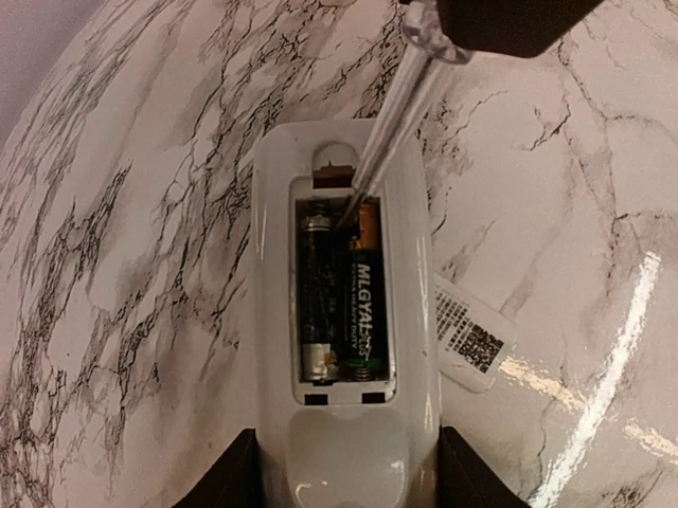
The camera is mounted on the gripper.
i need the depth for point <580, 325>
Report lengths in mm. 92 millimetres.
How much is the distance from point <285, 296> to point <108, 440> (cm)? 13.5 centimetres.
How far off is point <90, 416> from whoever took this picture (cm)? 13.8 centimetres.
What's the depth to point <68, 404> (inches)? 5.7 inches.
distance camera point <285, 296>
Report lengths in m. 0.085 metres.
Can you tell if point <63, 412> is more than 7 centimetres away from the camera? Yes.
